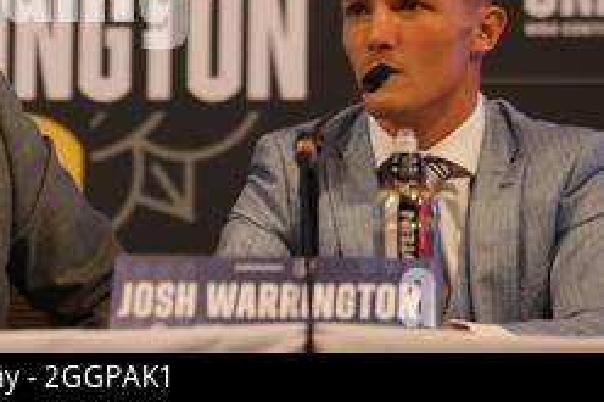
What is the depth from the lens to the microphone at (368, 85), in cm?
571.3
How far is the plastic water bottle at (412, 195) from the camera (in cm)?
683.4
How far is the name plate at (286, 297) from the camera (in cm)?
527.6
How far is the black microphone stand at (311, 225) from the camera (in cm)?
570.5
